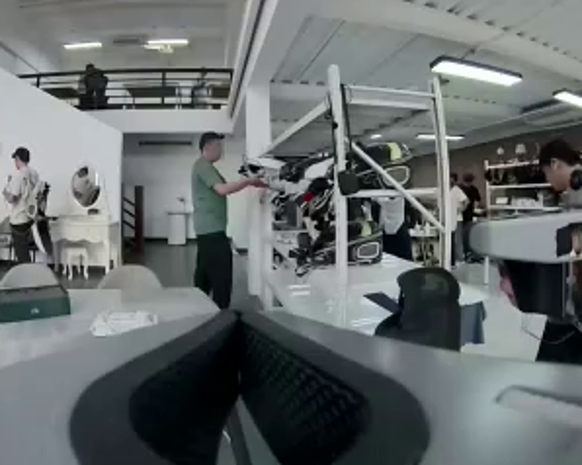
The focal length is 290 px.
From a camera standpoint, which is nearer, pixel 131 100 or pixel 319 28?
pixel 319 28

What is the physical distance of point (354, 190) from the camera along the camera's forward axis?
129.9 centimetres

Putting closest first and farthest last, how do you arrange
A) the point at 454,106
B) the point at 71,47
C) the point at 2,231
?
1. the point at 2,231
2. the point at 454,106
3. the point at 71,47

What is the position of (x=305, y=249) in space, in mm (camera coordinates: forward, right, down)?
(1885, 92, 105)

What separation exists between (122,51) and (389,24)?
8.483m

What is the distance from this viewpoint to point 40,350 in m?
0.653

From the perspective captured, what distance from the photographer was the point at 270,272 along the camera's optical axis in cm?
340.3

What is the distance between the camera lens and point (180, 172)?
594.6cm

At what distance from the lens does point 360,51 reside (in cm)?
299.7

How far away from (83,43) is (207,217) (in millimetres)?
8745

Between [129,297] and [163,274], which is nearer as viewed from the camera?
[129,297]

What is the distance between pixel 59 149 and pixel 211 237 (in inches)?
126.22

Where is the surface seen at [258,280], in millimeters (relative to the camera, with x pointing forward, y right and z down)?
(3569, -376, 579)

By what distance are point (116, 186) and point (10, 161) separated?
1.823 meters

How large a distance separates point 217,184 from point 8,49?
25.953ft

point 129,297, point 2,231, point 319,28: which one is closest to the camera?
point 129,297

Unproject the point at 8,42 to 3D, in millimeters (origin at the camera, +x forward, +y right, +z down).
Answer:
(4289, -7059, -4536)

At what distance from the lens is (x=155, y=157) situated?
572.3 centimetres

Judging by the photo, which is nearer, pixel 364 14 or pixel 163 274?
pixel 364 14

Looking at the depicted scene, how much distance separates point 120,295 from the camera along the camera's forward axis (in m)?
1.175

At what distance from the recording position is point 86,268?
365.9 cm

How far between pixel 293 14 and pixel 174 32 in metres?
7.468

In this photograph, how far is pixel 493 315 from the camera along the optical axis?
95.22 inches
